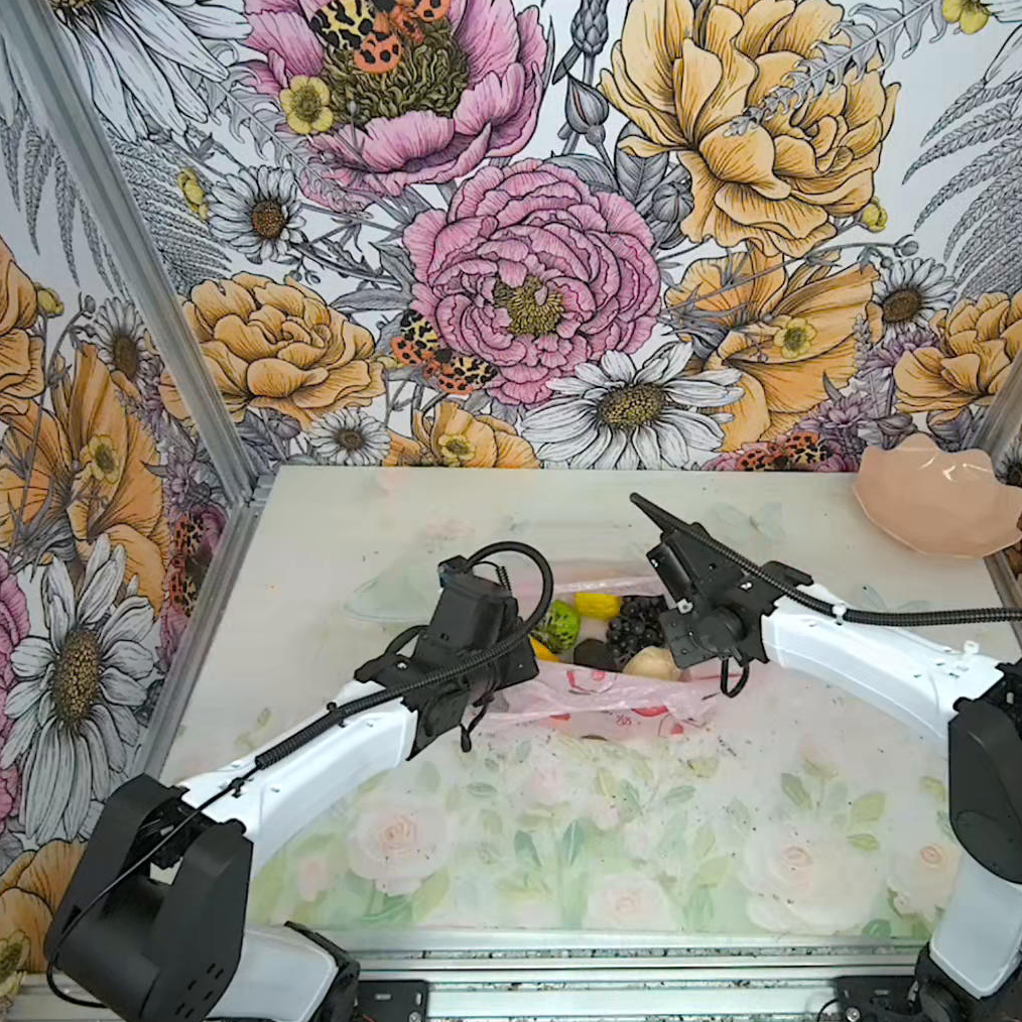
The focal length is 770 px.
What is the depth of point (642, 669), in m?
0.959
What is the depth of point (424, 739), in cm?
63.3
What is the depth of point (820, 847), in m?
0.880
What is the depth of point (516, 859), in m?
0.858
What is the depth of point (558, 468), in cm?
127.0
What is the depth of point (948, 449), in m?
1.248
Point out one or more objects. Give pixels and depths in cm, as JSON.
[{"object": "pink petal-shaped bowl", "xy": [944, 500], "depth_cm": 121.0}]
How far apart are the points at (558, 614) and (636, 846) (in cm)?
29.4
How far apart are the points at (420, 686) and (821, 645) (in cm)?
31.4
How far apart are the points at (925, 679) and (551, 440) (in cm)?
79.9
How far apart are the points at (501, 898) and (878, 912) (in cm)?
40.8
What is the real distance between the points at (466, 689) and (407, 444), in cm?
66.5
